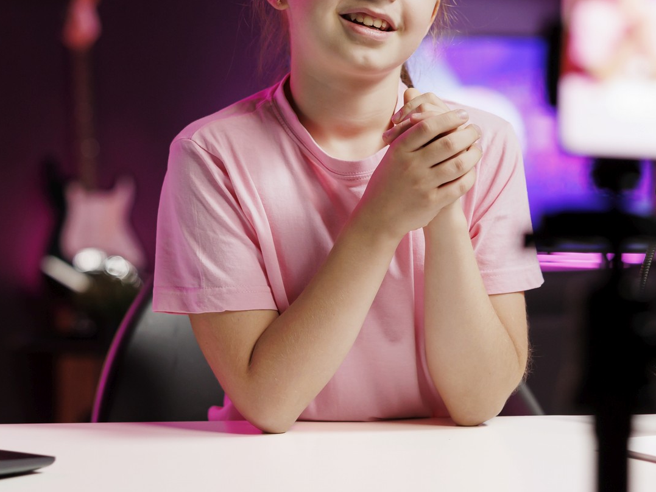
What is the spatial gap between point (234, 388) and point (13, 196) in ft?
10.7

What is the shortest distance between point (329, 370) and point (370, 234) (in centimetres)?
13

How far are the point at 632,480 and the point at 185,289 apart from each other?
67cm

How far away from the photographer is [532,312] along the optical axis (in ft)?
7.13

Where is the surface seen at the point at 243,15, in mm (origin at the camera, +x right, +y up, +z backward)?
(-319, 868, -4002)

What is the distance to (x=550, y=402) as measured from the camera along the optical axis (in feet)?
7.19

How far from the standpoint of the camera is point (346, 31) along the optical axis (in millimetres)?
1082

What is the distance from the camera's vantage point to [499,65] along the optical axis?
4.29 meters

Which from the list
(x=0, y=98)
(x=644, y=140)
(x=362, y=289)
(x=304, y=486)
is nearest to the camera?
(x=644, y=140)

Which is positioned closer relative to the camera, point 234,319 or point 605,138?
point 605,138

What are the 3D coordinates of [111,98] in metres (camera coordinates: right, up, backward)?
(-0.83, 0.57, -4.08)

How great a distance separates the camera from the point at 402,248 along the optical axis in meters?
1.16

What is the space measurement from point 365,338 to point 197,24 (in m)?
3.16

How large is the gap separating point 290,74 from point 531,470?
57 cm

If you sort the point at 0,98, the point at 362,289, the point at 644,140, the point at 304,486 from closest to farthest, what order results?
the point at 644,140 < the point at 304,486 < the point at 362,289 < the point at 0,98

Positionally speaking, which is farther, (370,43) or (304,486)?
(370,43)

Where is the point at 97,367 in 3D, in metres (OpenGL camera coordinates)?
(-0.71, -0.37, -3.33)

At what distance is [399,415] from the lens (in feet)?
3.80

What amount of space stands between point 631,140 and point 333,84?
29.5 inches

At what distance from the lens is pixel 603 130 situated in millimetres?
416

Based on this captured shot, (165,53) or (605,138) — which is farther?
(165,53)

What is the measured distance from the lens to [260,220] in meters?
1.11

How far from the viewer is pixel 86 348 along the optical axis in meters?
3.26
